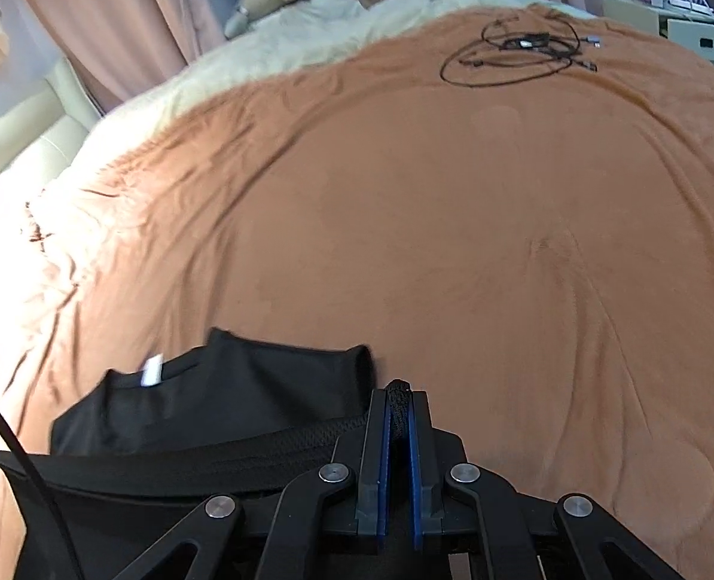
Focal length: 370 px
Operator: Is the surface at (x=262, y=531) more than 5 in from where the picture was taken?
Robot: no
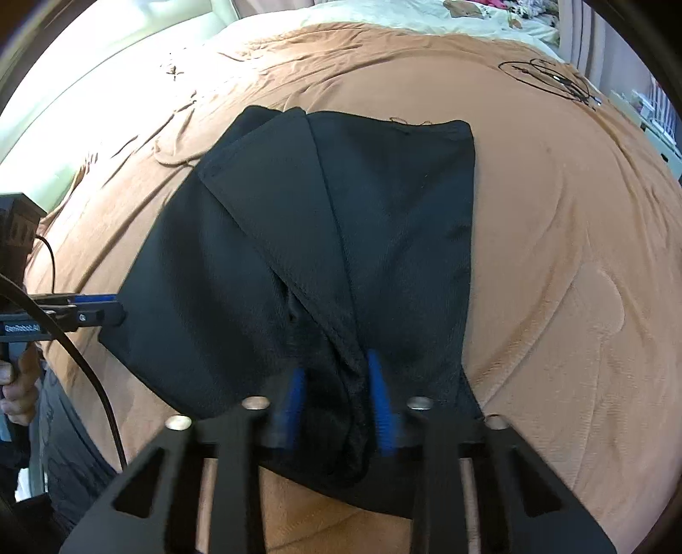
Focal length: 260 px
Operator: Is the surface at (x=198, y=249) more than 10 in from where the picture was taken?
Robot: no
